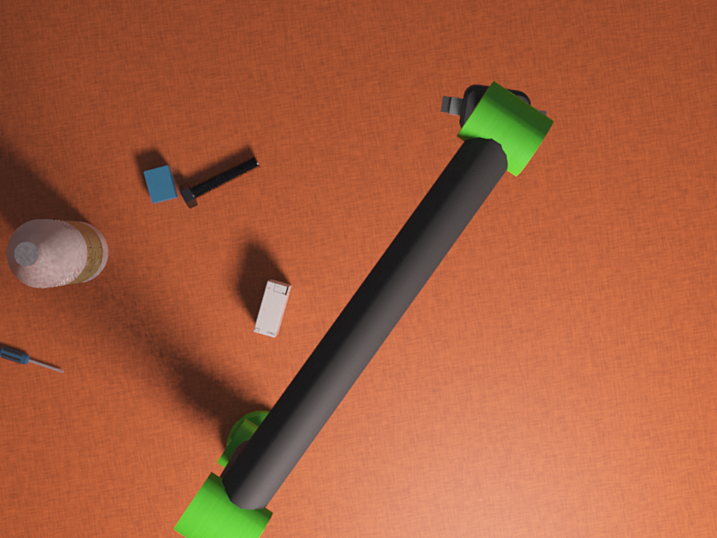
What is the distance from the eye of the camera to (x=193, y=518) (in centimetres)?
142.6

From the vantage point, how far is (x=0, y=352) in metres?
2.014

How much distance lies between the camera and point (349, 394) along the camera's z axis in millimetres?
2031

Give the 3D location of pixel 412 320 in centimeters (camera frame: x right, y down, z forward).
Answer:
(7.8, 7.4, 202.9)

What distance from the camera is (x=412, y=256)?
4.811ft

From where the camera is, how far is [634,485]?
2.033 metres

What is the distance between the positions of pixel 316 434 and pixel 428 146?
26.52 inches

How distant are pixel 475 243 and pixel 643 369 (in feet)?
0.995

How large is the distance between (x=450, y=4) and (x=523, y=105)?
1.872ft

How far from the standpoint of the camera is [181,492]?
6.672ft

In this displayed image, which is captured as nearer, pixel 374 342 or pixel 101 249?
pixel 374 342

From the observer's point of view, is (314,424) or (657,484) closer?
(314,424)

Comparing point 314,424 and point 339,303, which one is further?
point 339,303

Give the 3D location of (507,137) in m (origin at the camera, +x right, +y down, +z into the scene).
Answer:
(0.156, -0.137, 1.477)

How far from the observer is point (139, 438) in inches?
80.01

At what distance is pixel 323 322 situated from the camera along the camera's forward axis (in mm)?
2029

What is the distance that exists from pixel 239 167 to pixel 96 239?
8.90 inches
